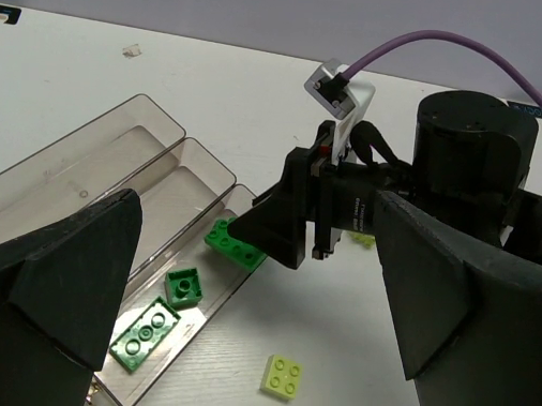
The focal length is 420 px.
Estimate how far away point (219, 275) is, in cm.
46.0
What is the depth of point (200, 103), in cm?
59.0
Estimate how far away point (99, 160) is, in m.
0.494
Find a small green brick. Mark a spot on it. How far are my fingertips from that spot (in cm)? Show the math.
Where the fingertips would meet: at (255, 200), depth ≈ 14.9 cm
Small green brick: at (282, 378), depth ≈ 40.6 cm
Ahead = object depth - fingertip depth = 40.6 - 14.9 = 25.7 cm
Right of the fingertips ≈ 1.7 cm
Down from the fingertips ≈ 20.3 cm
Straight-line distance = √(ahead² + right² + down²) = √(25.7² + 1.7² + 20.3²) = 32.8 cm
